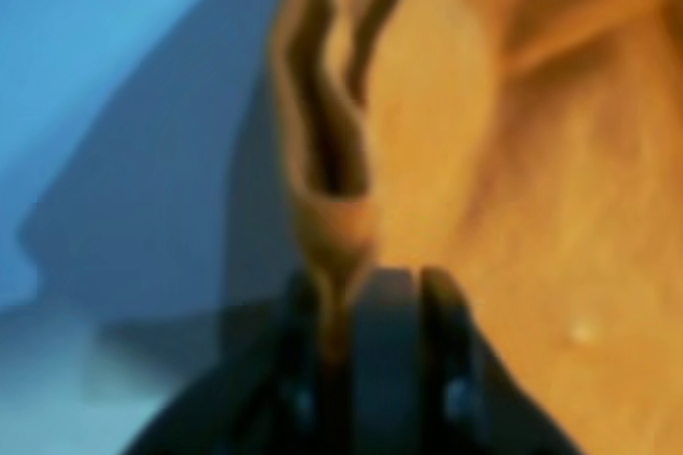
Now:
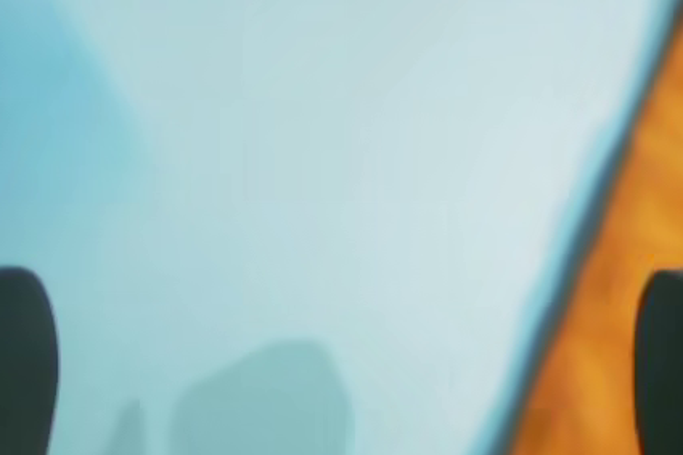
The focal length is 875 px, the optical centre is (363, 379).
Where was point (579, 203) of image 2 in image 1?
out of view
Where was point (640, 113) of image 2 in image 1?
out of view
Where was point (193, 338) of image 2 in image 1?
out of view
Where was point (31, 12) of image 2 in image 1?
out of view
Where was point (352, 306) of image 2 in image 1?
out of view
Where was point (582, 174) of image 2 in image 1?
out of view
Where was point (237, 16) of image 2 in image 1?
out of view
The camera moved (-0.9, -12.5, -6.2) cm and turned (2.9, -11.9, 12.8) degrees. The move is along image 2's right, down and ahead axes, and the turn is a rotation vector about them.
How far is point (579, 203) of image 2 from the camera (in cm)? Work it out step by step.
Match in image 1: out of view, so can't triangulate
Depth: about 20.0 cm
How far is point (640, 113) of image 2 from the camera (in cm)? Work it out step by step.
Match in image 1: out of view, so can't triangulate
Depth: about 20.0 cm
